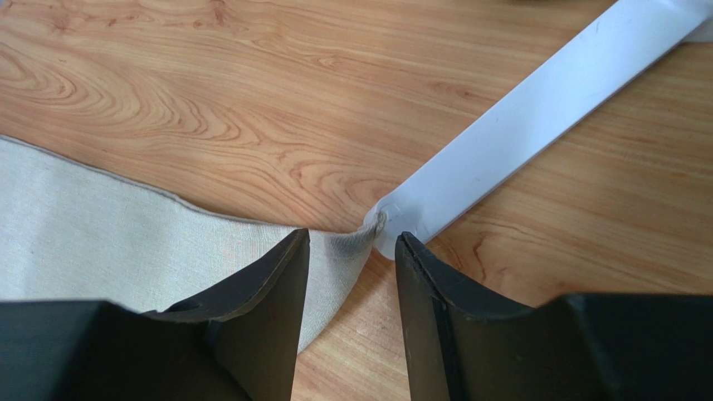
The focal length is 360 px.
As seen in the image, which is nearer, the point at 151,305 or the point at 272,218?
the point at 272,218

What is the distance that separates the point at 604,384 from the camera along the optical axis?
0.03m

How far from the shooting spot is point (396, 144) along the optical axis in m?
0.20

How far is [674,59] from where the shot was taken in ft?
0.52

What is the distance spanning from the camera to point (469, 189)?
0.17 metres

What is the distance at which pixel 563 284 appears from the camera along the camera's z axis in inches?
6.53

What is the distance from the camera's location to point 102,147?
29.0 centimetres

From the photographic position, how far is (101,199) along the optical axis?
0.28 metres

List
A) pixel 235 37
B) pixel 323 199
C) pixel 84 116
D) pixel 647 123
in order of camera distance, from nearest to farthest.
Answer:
pixel 647 123 → pixel 323 199 → pixel 235 37 → pixel 84 116

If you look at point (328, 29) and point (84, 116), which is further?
point (84, 116)

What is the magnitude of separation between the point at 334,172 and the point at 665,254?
16.2 centimetres

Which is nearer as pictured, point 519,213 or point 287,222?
point 519,213

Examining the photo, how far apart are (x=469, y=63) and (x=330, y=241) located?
120mm

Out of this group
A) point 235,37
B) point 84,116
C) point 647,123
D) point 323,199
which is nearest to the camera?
point 647,123

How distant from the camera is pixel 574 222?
0.17 meters

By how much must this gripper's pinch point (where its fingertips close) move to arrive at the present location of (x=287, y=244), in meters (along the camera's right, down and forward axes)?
(-0.022, -0.001, -0.022)

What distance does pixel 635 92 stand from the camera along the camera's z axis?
0.16m

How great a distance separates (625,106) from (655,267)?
7.3 cm

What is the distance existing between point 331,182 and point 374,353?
0.10 m

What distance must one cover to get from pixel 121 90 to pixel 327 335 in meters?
0.25

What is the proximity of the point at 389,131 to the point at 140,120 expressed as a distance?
0.658 ft

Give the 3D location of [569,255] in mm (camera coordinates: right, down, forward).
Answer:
(101, 26, 166)

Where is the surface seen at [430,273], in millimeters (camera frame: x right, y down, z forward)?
(21, 20, 97)

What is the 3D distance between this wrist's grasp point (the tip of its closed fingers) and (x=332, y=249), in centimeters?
3.5

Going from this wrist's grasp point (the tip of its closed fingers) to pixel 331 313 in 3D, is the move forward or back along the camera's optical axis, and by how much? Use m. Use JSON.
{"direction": "forward", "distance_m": 0.050}

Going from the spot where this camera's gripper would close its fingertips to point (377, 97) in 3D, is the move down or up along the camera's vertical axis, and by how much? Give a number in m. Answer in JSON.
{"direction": "up", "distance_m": 0.076}

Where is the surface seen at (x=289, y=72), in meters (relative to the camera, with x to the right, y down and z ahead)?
(-0.040, -0.082, 0.231)
